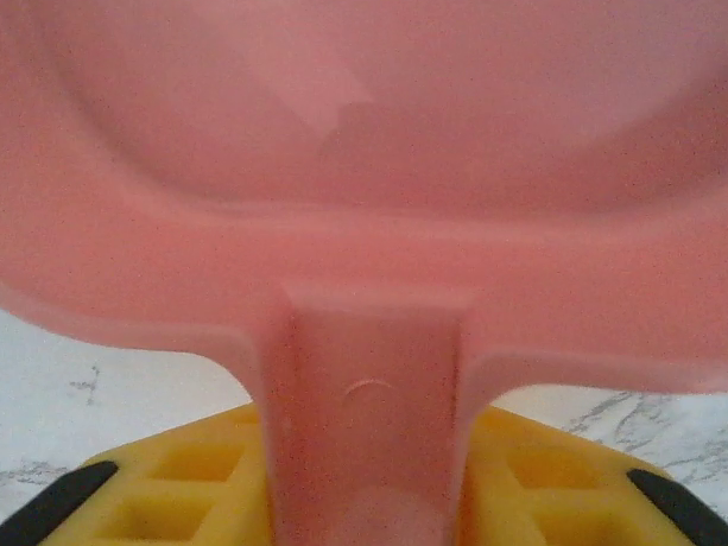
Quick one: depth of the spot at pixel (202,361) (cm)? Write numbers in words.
Eleven centimetres.
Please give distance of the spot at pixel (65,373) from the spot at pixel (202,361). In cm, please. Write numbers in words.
Four centimetres.
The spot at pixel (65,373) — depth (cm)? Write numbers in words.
Twelve centimetres.
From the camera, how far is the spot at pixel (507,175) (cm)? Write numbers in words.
Eight centimetres.
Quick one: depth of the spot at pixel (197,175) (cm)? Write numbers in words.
Eight centimetres.
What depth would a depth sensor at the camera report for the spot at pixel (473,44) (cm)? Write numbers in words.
Seven centimetres.
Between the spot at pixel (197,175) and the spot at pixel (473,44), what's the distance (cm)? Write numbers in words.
Five centimetres.
